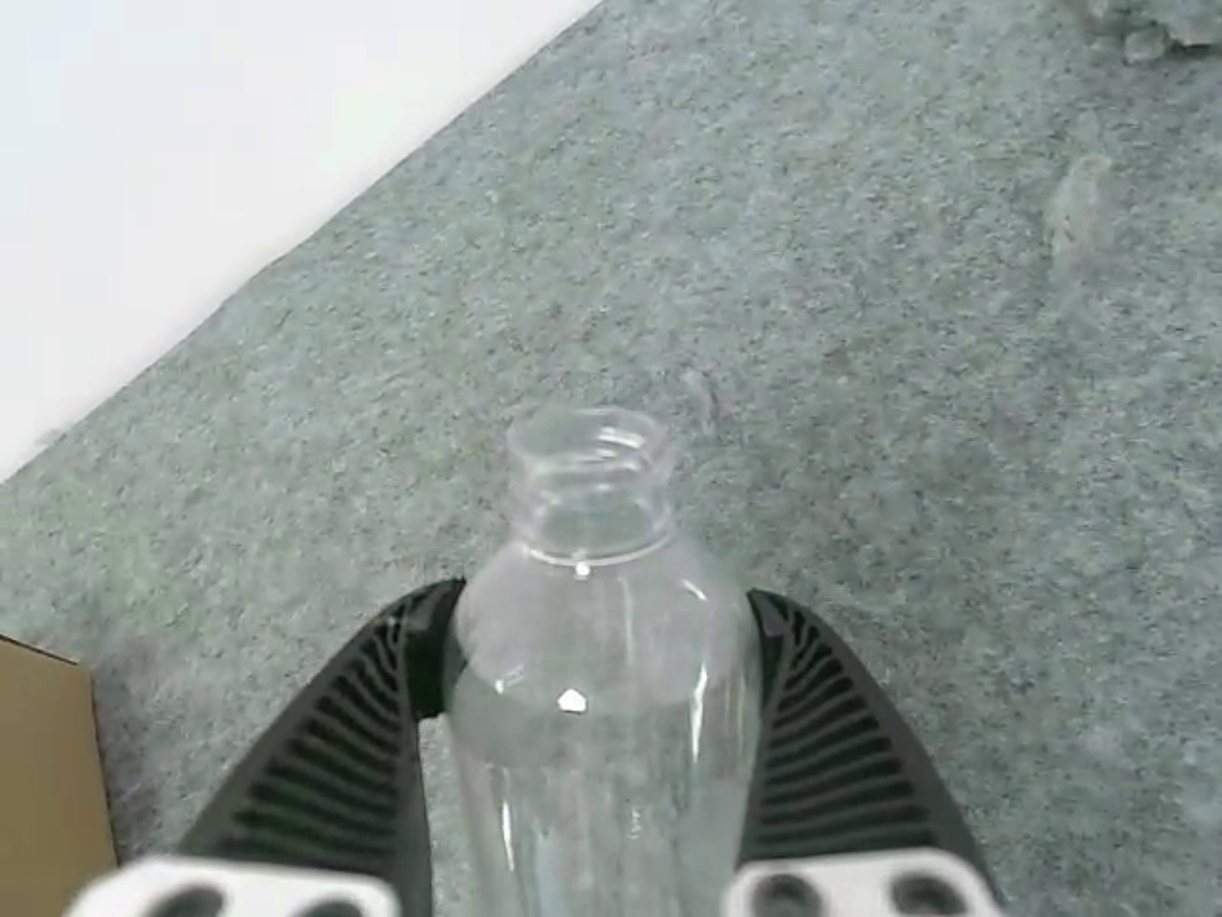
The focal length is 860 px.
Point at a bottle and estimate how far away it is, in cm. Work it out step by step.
Location: (604, 654)
Edge pixels: (447, 662), (760, 662)
Size in the image = 760 - 447 = 313 px
Physical size ≈ 4.3 cm
Distance from the camera = focal length * physical size / size in the image = 860 * 4.3 / 313 = 11.8 cm
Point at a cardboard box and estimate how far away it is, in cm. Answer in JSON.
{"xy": [58, 845], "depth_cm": 28.7}
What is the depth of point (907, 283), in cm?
32.5
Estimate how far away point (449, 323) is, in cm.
39.7
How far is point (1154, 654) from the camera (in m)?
0.23
